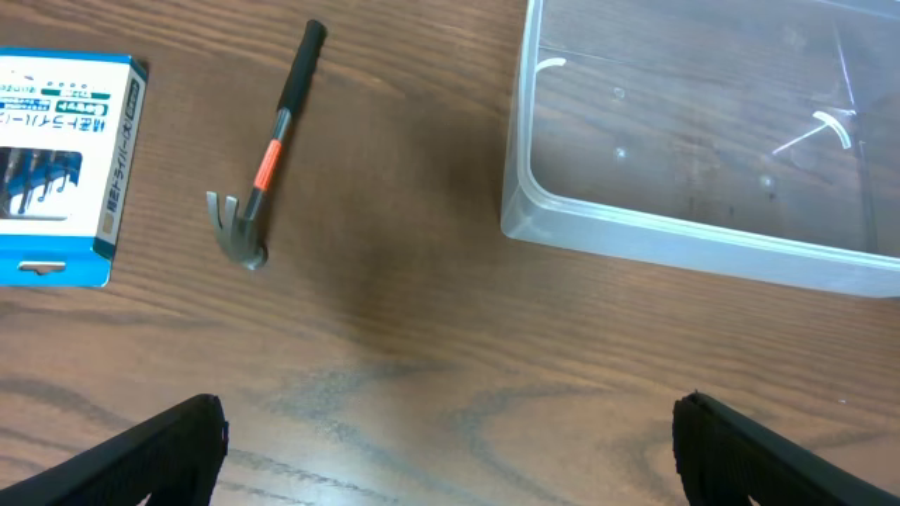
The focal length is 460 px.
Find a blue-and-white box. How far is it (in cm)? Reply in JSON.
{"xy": [71, 92], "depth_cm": 28.2}
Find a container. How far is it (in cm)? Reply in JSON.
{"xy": [705, 149], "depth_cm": 35.3}
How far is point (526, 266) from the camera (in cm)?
31.3
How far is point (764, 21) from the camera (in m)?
0.39
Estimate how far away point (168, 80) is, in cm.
31.6
